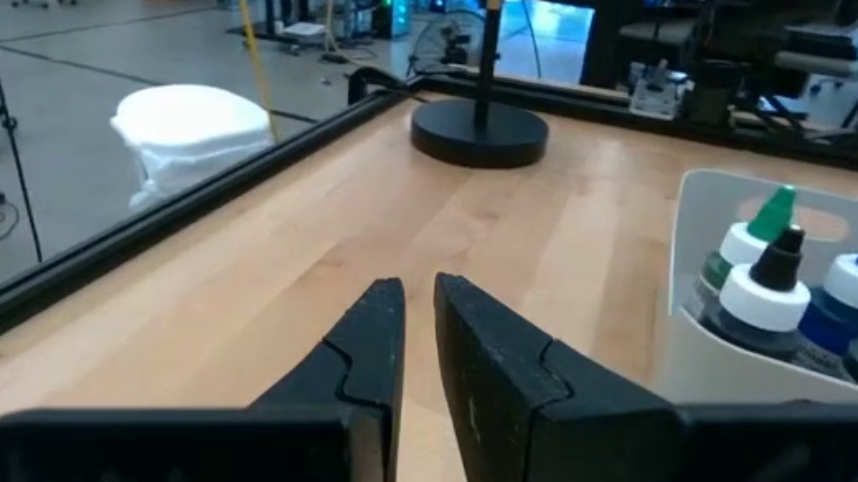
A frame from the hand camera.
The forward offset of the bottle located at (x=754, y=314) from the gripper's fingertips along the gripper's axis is 3.5 inches.
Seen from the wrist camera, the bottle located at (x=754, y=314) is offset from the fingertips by 5.8 inches to the right.
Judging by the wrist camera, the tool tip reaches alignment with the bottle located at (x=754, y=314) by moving down.
